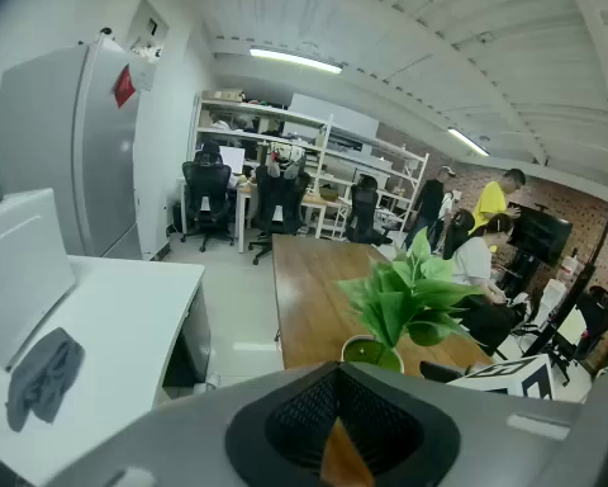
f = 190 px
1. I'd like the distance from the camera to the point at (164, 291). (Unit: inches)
17
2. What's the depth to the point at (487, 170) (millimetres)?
3090
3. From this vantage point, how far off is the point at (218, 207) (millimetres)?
2111
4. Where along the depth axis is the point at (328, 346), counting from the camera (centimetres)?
38
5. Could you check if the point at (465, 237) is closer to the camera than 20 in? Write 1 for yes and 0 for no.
0
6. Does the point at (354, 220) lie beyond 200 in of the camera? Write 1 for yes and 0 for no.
0
